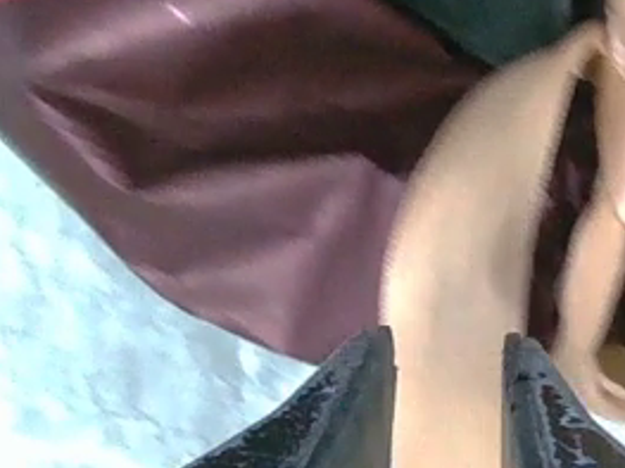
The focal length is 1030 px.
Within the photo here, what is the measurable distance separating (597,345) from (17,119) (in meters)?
0.115

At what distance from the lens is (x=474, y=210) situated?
0.182 meters

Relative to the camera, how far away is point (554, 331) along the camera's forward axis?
180 millimetres

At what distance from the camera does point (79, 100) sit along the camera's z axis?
7.69 inches

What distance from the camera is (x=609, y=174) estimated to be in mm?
176

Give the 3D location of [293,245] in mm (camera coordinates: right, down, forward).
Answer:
(-3, 2, 194)

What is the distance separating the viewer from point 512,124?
0.184 m

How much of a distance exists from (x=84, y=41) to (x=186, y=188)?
0.031 m

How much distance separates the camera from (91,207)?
0.202 m

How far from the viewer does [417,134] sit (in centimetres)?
19.8

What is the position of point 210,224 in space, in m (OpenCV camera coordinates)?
(-0.018, -0.002, 0.197)

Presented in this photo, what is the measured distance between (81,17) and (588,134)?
0.093 m

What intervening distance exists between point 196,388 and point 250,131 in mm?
81

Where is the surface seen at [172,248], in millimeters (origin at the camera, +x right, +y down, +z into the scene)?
(-25, 3, 199)

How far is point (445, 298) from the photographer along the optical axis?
0.185 meters

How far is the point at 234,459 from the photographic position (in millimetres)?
97
